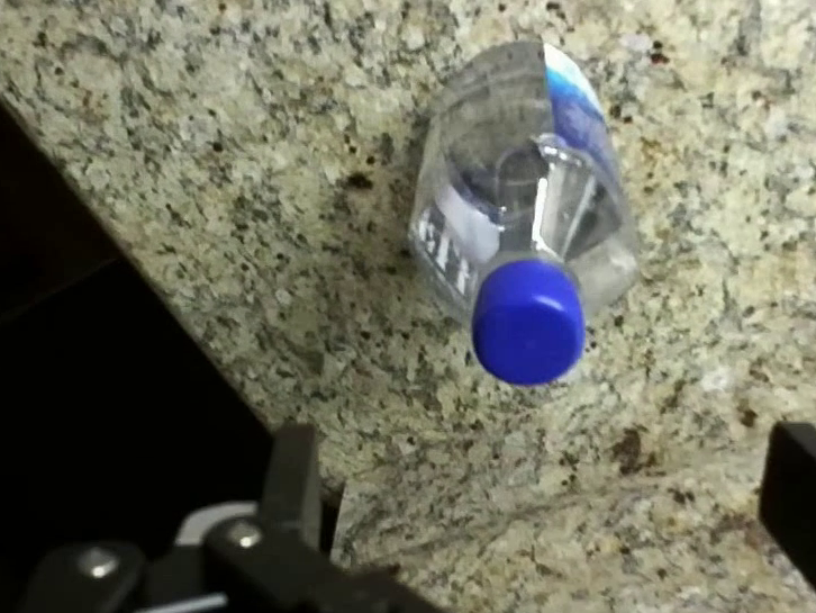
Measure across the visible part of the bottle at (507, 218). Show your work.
Physical size ≈ 6.7 cm
Edges: (412, 242), (621, 190)
Size in pixels = √((621 − 412)² + (242 − 190)²) = 215 px
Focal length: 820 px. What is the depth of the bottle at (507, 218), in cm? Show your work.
Depth = focal length × physical size / size in pixels = 820 × 6.7 / 215 = 25.6 cm
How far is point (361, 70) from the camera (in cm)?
35.7
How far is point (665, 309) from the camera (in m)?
0.410
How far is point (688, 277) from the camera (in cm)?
39.9
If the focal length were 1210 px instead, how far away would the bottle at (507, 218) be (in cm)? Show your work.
Depth = focal length × physical size / size in pixels = 1210 × 6.7 / 215 = 37.7 cm
